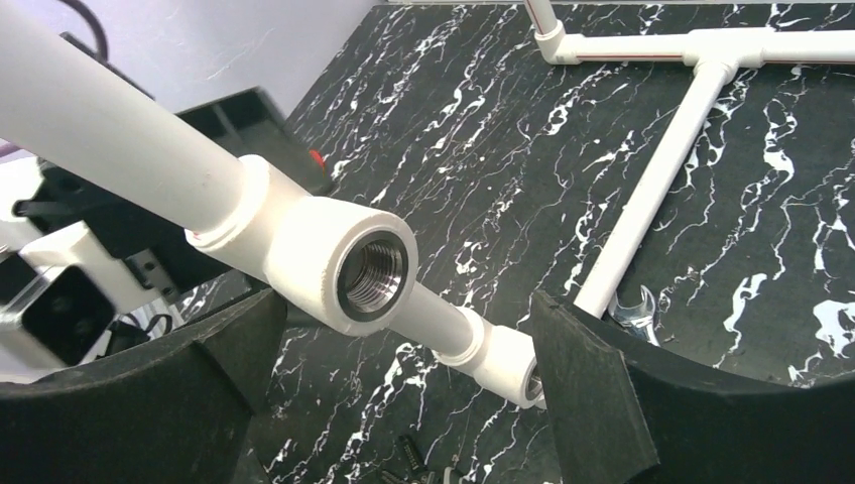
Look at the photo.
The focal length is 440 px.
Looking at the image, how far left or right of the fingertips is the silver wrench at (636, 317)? 0.184 meters to the right
